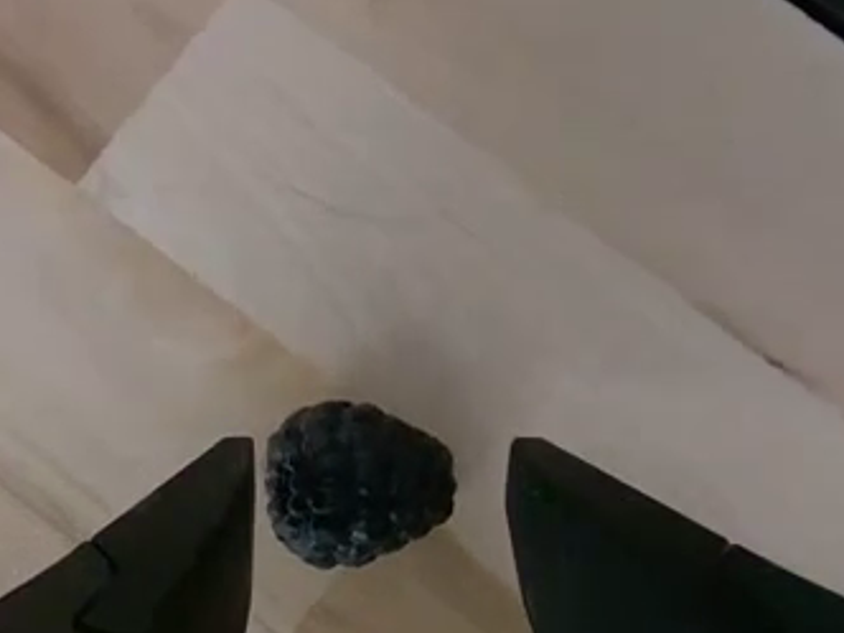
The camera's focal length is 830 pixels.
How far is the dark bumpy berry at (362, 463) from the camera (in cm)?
11.0
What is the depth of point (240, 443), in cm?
10.4
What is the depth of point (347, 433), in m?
0.110
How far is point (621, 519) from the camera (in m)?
0.080
